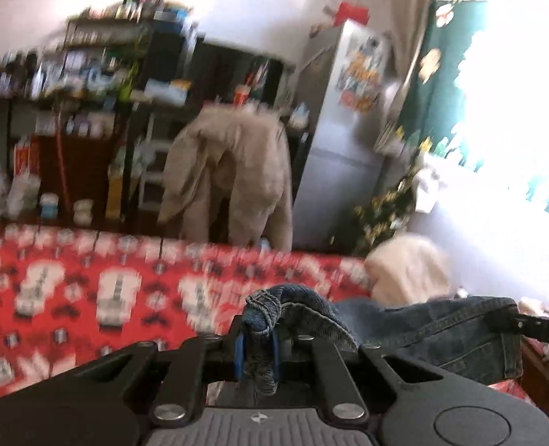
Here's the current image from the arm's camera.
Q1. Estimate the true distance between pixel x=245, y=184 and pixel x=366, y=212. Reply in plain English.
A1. It's about 0.90 m.

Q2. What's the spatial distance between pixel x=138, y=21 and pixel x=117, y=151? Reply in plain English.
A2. 0.90 m or so.

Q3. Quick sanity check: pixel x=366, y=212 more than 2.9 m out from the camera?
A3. No.

